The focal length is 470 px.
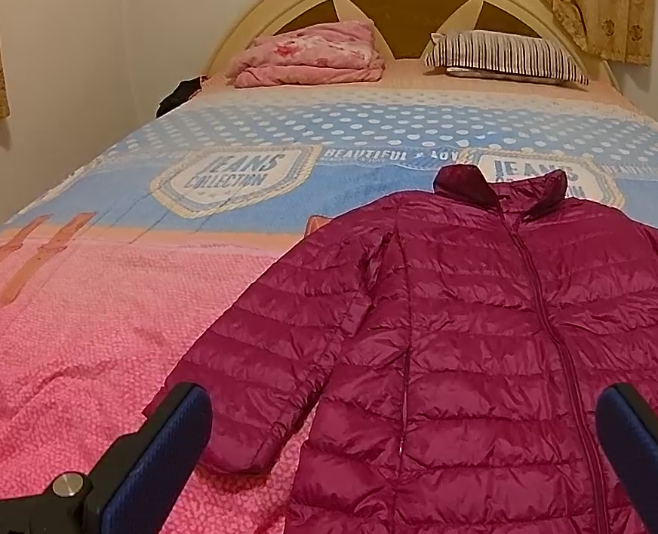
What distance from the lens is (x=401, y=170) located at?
859mm

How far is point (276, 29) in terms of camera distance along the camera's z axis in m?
2.00

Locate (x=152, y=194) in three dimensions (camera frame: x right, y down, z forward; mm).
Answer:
(-346, -136, 852)

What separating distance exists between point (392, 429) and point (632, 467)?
301 millimetres

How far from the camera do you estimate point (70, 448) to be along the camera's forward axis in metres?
0.38

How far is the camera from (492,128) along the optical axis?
1.07 meters

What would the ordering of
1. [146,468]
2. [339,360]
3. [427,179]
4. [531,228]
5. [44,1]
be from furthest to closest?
[44,1] → [427,179] → [531,228] → [339,360] → [146,468]

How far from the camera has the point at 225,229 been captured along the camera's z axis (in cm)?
70.9

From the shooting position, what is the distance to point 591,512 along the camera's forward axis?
0.899 ft

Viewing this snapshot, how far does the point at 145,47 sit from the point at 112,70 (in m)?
0.24

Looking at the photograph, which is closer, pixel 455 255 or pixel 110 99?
pixel 455 255

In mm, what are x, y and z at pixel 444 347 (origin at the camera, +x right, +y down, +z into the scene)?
(107, 76, 423)

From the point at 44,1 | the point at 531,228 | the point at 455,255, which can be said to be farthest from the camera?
the point at 44,1

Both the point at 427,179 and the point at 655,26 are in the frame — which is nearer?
the point at 427,179

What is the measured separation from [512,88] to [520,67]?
0.483 ft

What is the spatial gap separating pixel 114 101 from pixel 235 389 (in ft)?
7.46

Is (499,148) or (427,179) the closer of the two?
(427,179)

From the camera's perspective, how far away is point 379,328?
0.45 meters

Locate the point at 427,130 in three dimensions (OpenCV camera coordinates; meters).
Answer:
(0.232, -0.328, 1.069)

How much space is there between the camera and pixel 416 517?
11.94 inches

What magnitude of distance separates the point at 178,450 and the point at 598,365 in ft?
1.35

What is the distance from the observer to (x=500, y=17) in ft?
5.71

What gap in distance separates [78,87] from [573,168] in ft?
6.90
